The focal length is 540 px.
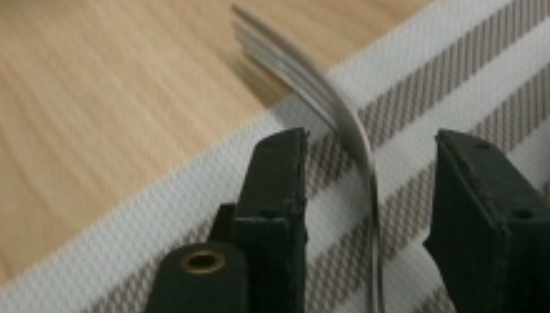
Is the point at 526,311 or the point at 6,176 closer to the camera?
the point at 526,311

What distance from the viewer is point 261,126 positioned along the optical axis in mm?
138

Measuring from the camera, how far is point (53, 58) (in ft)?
0.48

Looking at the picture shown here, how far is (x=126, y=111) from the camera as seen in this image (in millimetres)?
139

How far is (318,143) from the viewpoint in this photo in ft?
0.42

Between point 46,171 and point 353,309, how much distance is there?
7.7 cm

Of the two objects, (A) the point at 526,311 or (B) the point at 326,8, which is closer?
(A) the point at 526,311

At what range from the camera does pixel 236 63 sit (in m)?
0.15

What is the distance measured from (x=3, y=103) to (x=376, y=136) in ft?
0.30

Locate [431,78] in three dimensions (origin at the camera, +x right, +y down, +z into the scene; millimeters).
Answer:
(44, -22, 147)

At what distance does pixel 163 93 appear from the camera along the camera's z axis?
0.14 metres

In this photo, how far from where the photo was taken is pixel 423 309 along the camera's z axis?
0.385 ft

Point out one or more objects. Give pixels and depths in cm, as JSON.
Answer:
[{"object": "metal fork", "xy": [296, 71], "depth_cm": 13.4}]

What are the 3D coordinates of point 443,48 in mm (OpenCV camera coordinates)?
(49, -31, 152)

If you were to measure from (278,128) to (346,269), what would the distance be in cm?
3.8

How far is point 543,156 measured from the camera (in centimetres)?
13.6

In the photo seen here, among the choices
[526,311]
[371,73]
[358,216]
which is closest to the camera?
[526,311]

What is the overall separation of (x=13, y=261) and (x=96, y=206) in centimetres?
2.0
